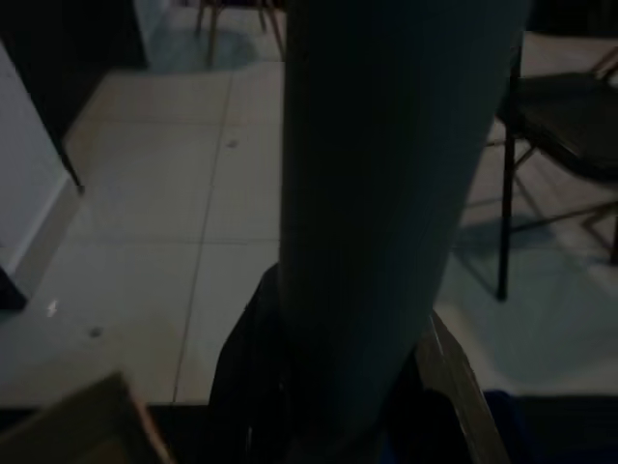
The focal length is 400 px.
**Question:** what is distance of the point at x=340, y=153 to the camera
Options: 5.5 centimeters | 3.3 centimeters | 9.3 centimeters | 15.7 centimeters
**Answer:** 5.5 centimeters

**Question:** Please tell me the depth of the point at x=559, y=151 as seen from the camera.
Options: 76.9 centimeters | 122.3 centimeters | 48.3 centimeters | 30.4 centimeters
**Answer:** 76.9 centimeters

**Question:** What depth does the camera see the point at x=536, y=332 at?
Options: 133.1 centimeters | 59.9 centimeters | 89.3 centimeters
**Answer:** 89.3 centimeters

**Question:** Quick one: depth of the point at x=98, y=331?
Options: 39.4 centimeters | 56.8 centimeters | 117.9 centimeters | 81.8 centimeters
**Answer:** 81.8 centimeters

**Question:** Straight-line distance, the point at x=340, y=153 to the point at x=435, y=369?
Options: 4.0 centimeters | 2.4 centimeters
**Answer:** 4.0 centimeters

